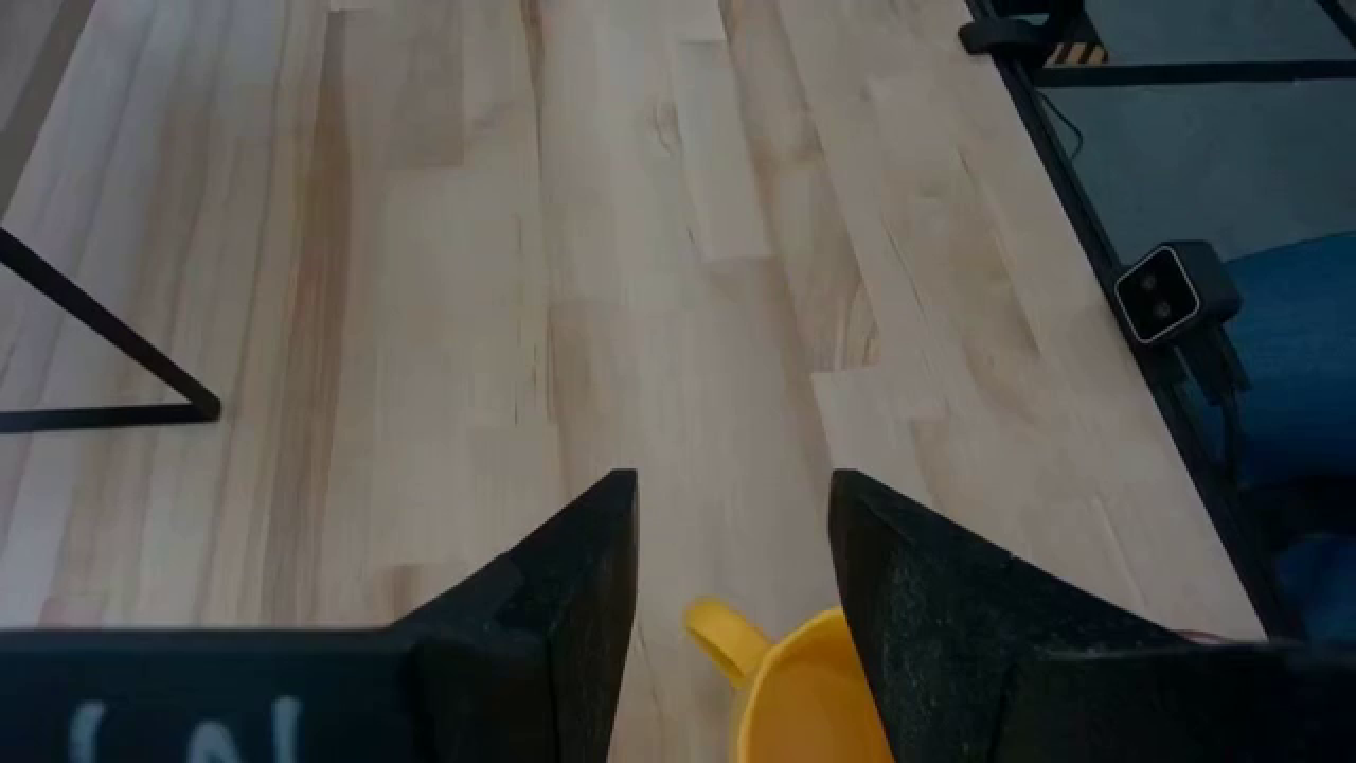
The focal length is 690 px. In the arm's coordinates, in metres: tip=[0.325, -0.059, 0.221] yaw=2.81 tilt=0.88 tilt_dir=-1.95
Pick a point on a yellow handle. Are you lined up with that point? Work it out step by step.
Yellow handle: at (727, 636)
Going straight down, the gripper lands at: (680, 688)
Offset right in the image ~ 0.012 m
Offset up in the image ~ 0.007 m
Image right, in the arm's axes = (cos(yaw), sin(yaw)) = (cos(2.81), sin(2.81)) = (-0.946, 0.326)
Image up, in the arm's axes = (-sin(yaw), cos(yaw)) = (-0.326, -0.946)
Move = offset right * image right + offset up * image up = 0.012 * (-0.946, 0.326) + 0.007 * (-0.326, -0.946) = (-0.014, -0.003) m
Target = tip + move = (0.325, -0.059) + (-0.014, -0.003) = (0.311, -0.062) m
Length of the move = sqrt((-0.014)**2 + (-0.003)**2) = 0.014 m
Lined up (within 0.02 m)? 0.014 < 0.02, so yes
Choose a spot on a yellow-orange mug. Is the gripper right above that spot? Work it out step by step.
Yellow-orange mug: at (808, 721)
Going straight down, the gripper lands at: (680, 688)
Offset right in the image ~ 0.056 m
Offset up in the image ~ -0.015 m
Image right, in the arm's axes = (cos(yaw), sin(yaw)) = (cos(2.81), sin(2.81)) = (-0.946, 0.326)
Image up, in the arm's axes = (-sin(yaw), cos(yaw)) = (-0.326, -0.946)
Move = offset right * image right + offset up * image up = 0.056 * (-0.946, 0.326) + (-0.015) * (-0.326, -0.946) = (-0.048, 0.032) m
Target = tip + move = (0.325, -0.059) + (-0.048, 0.032) = (0.277, -0.027) m
Length of the move = sqrt((-0.048)**2 + 0.032**2) = 0.058 m
Lined up (within 0.02 m)? 0.058 >= 0.02, so no
